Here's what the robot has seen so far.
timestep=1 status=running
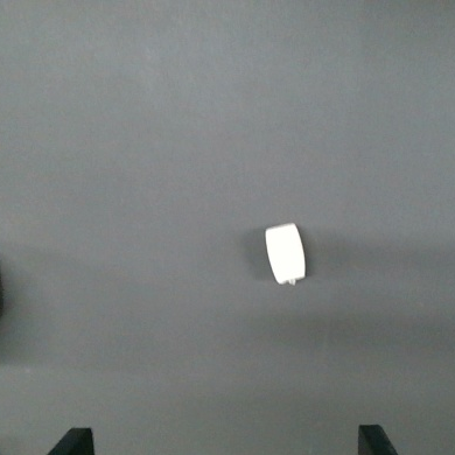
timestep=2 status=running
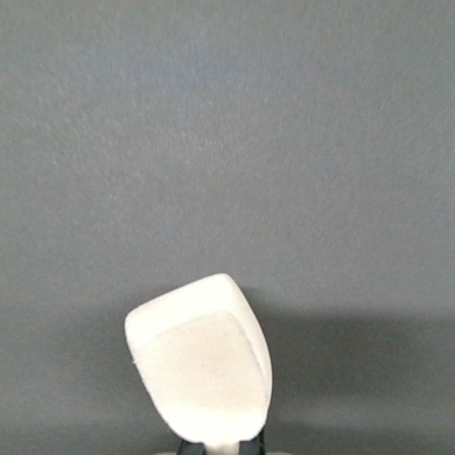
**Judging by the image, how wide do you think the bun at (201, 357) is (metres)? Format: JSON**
{"result_m": 0.038}

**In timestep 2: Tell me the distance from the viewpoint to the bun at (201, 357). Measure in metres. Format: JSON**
{"result_m": 0.136}

